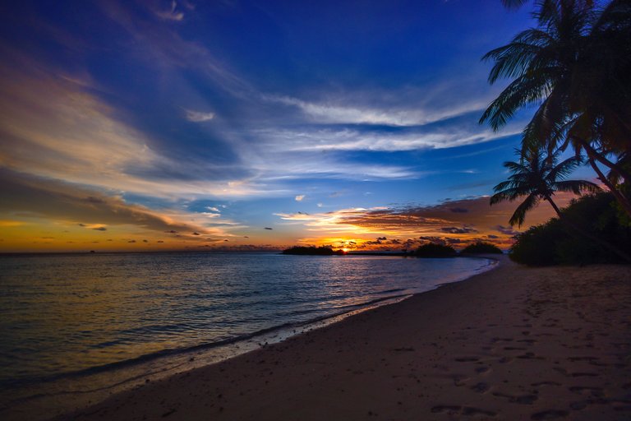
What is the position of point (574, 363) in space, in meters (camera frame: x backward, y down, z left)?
(-5.47, 2.68, -4.53)

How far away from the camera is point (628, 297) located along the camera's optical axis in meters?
11.4

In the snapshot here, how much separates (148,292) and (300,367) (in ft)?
76.4

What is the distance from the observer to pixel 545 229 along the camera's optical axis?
99.1 ft

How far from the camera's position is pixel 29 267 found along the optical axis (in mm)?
63312

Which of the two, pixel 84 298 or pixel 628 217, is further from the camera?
pixel 84 298

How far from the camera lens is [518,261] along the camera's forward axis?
34.3m

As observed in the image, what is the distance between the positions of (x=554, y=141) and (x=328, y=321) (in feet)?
39.3

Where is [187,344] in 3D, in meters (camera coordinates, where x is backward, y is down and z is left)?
(-10.87, 4.64, 4.44)

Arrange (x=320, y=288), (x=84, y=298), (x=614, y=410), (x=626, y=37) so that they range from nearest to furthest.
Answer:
1. (x=614, y=410)
2. (x=626, y=37)
3. (x=84, y=298)
4. (x=320, y=288)

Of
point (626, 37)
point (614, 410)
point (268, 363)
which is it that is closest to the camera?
point (614, 410)

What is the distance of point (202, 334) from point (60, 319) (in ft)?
28.0

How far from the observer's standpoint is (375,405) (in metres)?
4.69

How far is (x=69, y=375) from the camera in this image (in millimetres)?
8164

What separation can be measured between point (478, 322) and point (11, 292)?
111 feet

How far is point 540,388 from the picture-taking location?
4645 millimetres

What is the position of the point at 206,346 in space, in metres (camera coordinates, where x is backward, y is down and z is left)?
(-10.54, 4.58, 3.67)

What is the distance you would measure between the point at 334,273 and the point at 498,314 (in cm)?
3863

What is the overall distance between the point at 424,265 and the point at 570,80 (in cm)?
6695

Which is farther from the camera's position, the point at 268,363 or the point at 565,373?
the point at 268,363

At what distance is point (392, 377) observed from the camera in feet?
19.1

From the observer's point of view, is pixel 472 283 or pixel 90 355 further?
pixel 472 283

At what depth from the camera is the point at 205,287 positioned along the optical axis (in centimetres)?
2958
